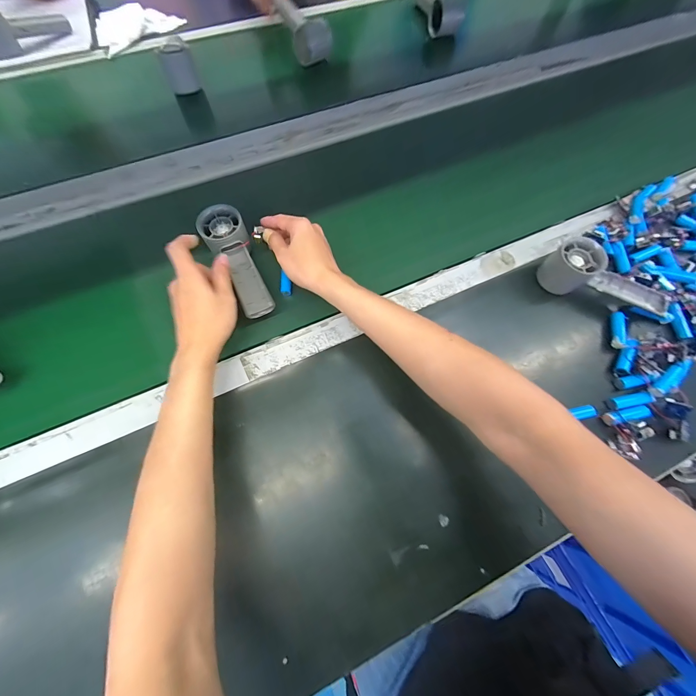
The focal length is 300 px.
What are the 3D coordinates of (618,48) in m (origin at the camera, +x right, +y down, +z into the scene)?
(0.795, -0.880, 0.871)

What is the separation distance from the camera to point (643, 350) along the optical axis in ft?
1.211

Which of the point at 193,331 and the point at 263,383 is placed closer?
the point at 193,331

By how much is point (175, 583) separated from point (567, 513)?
287mm

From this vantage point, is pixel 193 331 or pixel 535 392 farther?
pixel 193 331

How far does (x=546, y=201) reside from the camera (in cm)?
137.2

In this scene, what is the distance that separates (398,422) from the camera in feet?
1.168

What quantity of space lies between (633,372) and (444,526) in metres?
0.297

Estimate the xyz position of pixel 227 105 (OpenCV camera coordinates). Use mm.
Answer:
(-292, -591, 721)

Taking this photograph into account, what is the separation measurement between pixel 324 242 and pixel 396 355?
0.543ft

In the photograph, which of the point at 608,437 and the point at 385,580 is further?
the point at 608,437

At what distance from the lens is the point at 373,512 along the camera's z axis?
1.078 feet

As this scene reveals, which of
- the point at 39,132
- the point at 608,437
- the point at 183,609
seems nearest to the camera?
the point at 183,609

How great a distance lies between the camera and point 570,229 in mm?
457

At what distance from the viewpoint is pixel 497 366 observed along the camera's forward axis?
257 millimetres

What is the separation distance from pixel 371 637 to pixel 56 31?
1121 mm

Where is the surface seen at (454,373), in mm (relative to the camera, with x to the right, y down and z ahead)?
(98, 23, 272)

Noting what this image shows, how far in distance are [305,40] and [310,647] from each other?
0.894 metres

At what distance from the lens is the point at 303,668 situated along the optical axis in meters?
0.274

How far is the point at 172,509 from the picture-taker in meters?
0.231

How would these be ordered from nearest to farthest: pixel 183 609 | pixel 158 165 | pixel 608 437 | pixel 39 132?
pixel 183 609 < pixel 608 437 < pixel 158 165 < pixel 39 132

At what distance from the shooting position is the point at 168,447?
260mm

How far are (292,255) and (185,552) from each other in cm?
29.8
